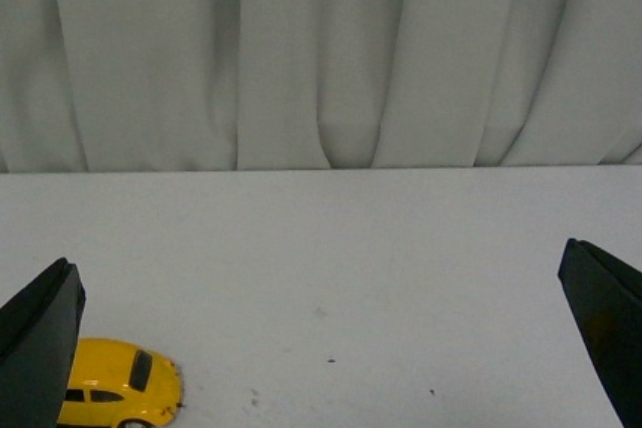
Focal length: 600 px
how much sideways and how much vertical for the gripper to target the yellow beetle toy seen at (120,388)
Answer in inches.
Just 3.2 inches to the left and 8.9 inches down.
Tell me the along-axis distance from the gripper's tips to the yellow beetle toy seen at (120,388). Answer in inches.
5.6 inches from the fingertips.
